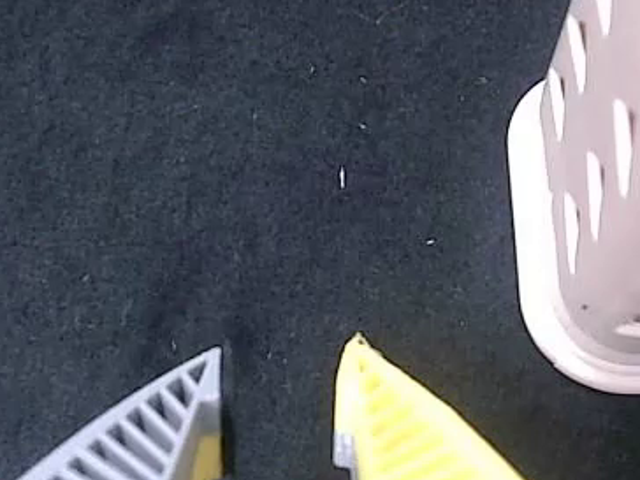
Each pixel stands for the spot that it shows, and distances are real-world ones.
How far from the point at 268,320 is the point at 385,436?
0.177 feet

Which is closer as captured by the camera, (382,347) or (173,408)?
(173,408)

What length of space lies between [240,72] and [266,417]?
0.083 meters

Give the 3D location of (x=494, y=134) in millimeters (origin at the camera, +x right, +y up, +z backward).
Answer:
(39, 24, -184)

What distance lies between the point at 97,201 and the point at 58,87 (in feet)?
0.111

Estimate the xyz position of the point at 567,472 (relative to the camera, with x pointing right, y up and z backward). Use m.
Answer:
(0.047, -0.045, -0.157)

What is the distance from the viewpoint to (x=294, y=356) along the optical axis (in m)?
0.167

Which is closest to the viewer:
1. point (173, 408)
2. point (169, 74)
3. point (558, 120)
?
point (173, 408)

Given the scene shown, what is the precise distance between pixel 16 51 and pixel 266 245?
84mm

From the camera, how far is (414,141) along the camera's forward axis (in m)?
0.185

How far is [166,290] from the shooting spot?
0.174 m

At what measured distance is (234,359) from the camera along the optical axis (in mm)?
167

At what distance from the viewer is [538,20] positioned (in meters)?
0.196

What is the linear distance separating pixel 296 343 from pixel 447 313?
0.106ft

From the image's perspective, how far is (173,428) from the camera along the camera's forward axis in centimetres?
11.7

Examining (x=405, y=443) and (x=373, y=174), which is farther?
(x=373, y=174)

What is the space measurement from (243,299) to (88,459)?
0.072m

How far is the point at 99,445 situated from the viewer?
0.354 feet

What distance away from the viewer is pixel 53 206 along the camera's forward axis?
0.183 metres

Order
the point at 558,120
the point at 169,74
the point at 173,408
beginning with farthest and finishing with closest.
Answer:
the point at 169,74
the point at 558,120
the point at 173,408

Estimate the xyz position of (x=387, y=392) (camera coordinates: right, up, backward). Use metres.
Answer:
(0.011, -0.025, -0.130)

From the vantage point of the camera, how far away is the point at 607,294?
12.9cm
